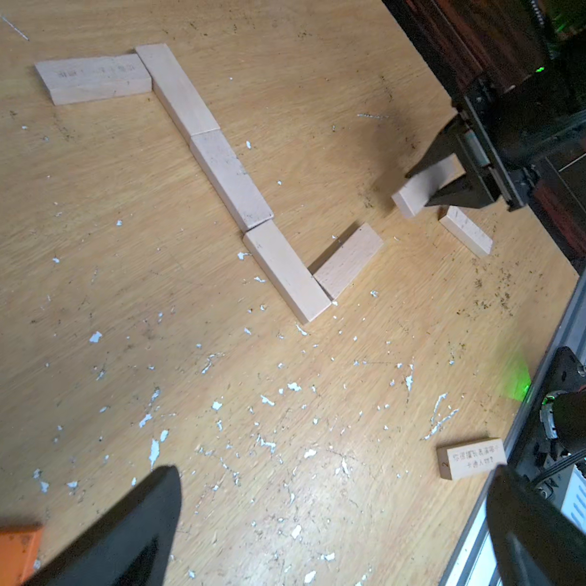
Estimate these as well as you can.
Suppose you drive the end effector forward by 30 centimetres. Would you still come up short of the plain plank at (336, 273)?
Nope
Relative to my fingertips, how far to the side is the plain plank at (336, 273)?
Right 1.0 centimetres
